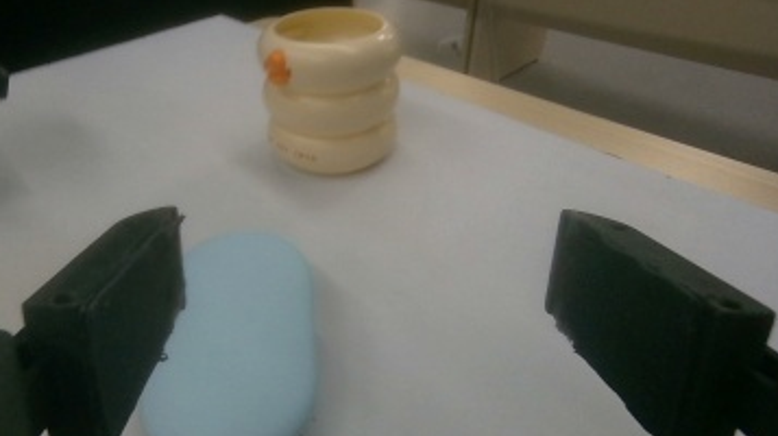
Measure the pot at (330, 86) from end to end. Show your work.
Physical span: about 12.9 cm
Opposite edges: (329, 7), (329, 173)
Apparent span = 173 - 7 = 166 px
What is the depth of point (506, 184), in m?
0.340
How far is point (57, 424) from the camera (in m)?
0.066
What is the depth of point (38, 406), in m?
0.065
